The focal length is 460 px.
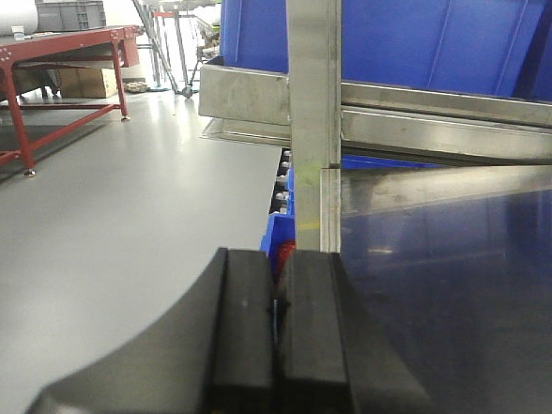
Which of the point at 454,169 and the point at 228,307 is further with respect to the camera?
the point at 454,169

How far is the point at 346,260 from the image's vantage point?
406mm

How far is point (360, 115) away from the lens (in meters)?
0.584

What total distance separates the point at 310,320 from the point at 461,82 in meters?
0.684

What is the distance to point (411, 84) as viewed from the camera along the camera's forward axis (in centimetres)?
68.2

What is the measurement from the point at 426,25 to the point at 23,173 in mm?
2697

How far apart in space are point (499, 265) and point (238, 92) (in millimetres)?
381

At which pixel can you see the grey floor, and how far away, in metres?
(115,219), 2.072 metres

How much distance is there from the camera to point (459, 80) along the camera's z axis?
0.684m

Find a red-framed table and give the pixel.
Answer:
(29, 60)

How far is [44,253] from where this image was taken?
1.833m

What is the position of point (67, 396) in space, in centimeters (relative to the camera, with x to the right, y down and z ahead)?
(-2.7, 2.4, 6.1)

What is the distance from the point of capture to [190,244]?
6.005ft

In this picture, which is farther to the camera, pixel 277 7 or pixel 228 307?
pixel 277 7

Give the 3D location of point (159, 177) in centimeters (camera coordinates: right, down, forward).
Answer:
(-63.7, -15.9, 250.7)

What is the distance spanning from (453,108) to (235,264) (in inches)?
22.33

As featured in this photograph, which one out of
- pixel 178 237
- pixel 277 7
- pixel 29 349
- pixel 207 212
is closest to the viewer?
pixel 277 7

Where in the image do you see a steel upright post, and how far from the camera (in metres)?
(314, 99), 0.567 metres

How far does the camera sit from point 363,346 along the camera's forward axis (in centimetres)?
8.3

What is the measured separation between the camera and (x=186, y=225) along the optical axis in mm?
1979
